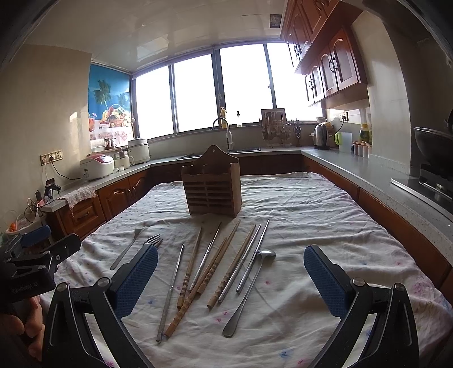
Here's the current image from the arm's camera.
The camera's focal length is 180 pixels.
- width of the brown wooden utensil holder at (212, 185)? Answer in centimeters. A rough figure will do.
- Roughly 16cm
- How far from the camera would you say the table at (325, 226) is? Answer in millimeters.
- Roughly 338mm
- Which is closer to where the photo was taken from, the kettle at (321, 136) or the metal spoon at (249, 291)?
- The metal spoon
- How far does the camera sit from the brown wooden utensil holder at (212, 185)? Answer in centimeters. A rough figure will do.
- Roughly 44cm
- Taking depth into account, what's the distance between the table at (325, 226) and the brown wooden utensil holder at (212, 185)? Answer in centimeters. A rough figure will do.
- Roughly 29cm
